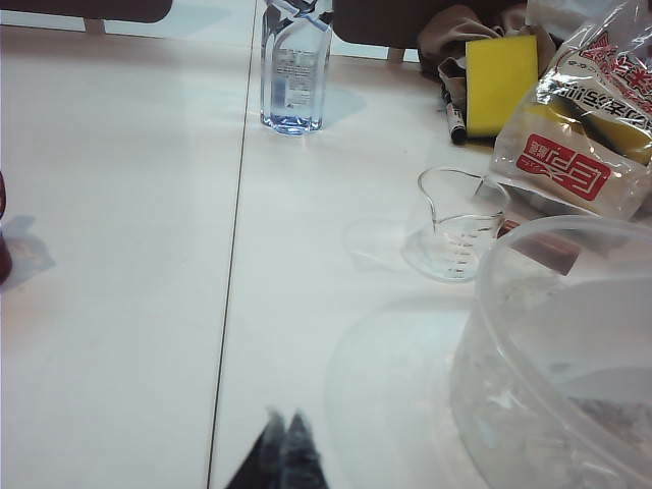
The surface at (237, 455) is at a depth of 7.9 inches.
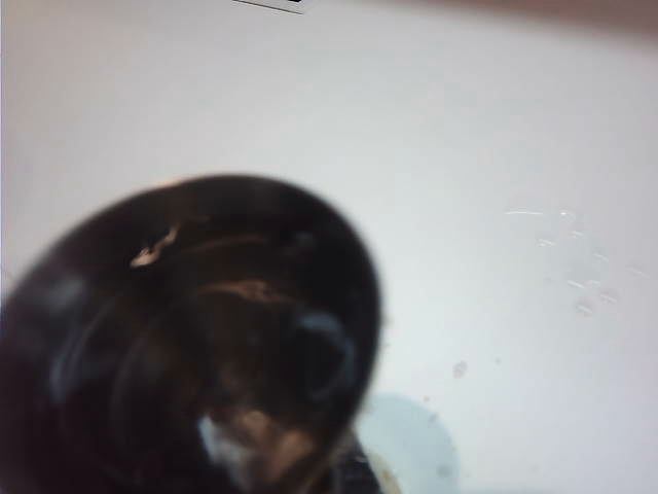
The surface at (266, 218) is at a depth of 8.6 inches.
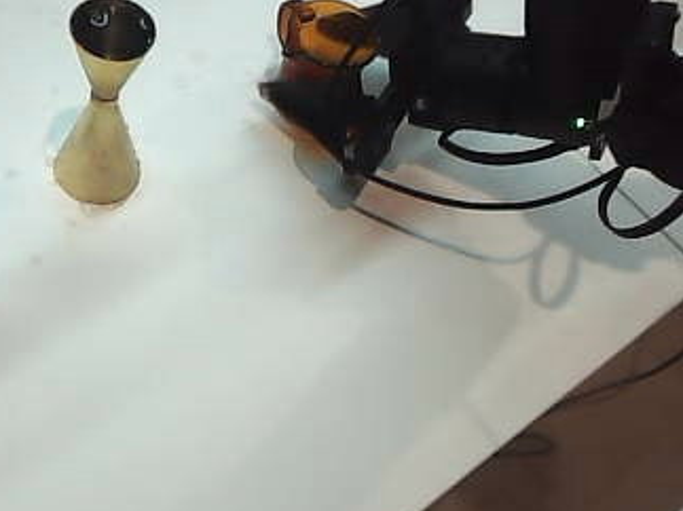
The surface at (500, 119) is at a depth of 22.3 inches.
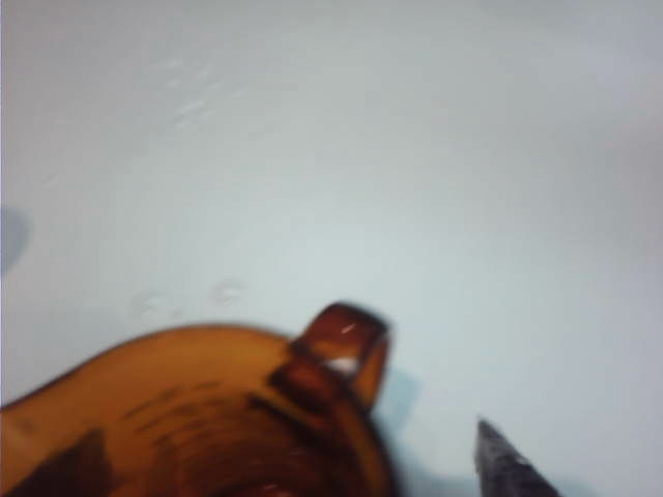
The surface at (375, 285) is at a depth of 5.8 inches.
